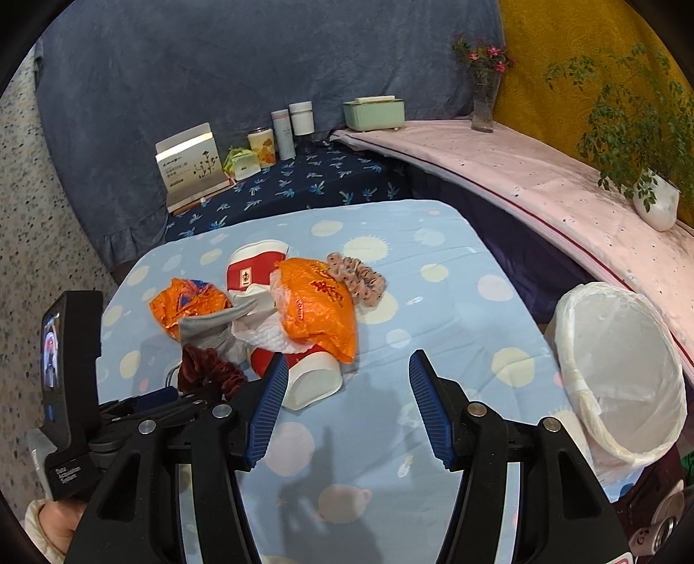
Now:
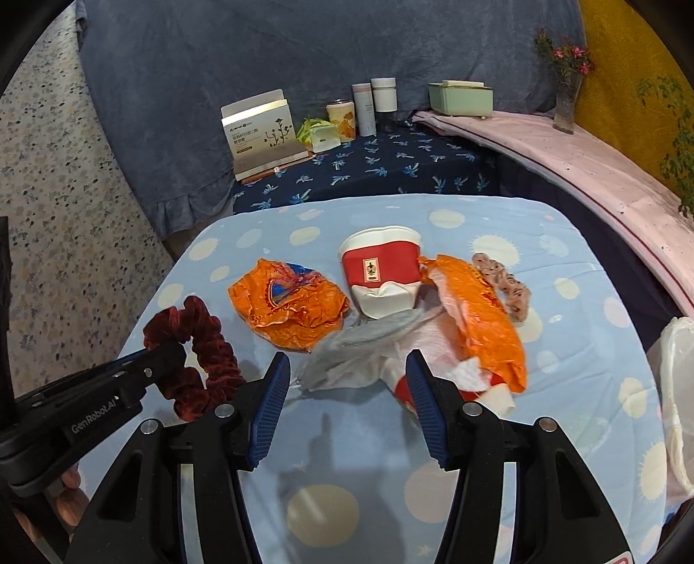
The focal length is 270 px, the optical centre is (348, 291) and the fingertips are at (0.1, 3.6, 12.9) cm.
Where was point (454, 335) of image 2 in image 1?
[282, 316]
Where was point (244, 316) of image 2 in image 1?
[160, 323]
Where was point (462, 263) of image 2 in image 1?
[307, 262]
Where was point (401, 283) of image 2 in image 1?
[264, 285]
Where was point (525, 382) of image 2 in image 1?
[350, 352]
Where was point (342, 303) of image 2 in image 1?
[224, 305]
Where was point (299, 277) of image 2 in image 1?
[199, 289]
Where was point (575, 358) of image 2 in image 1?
[433, 333]
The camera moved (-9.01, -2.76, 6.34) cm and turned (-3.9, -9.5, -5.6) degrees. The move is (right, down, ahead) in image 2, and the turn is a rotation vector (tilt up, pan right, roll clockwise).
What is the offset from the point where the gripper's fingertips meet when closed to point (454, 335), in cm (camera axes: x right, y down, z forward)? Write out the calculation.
In image 1: (282, 316)
Lens distortion: too large to triangulate
Depth by eye ≈ 17.2 cm
Right of the camera ≈ 7.2 cm
Down from the camera ≈ 3.0 cm
From the fingertips = (right, down, depth) - fingertips = (7.2, 3.0, 17.2) - (0.1, 3.6, 12.9) = (7.1, -0.6, 4.3) cm
Between the fingers? no
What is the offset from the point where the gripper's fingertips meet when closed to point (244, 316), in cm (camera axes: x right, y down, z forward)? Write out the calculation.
In image 1: (160, 323)
Lens distortion: noticeable, but triangulation still works here
Without the rotation = (160, 323) rotated by (3.9, 9.5, 5.6) degrees = (219, 288)
Disparity in y = 288 - 316 = -28 px
Pixels from centre = 288 - 291 = -3 px
Depth = (focal length * move down - pixels from centre * move ahead) / disparity = (270 * (-2.76) - (-3) * 6.34) / (-28) = (-745.2 - (-19.02)) / (-28) = -726.18 / (-28) = 25.9 cm
Right of the camera ≈ -10.6 cm
Down from the camera ≈ 2.6 cm
From the fingertips = (right, down, depth) - fingertips = (-10.6, 2.6, 25.9) - (0.1, 3.6, 12.9) = (-10.7, -1.0, 13.0) cm
Between the fingers? no
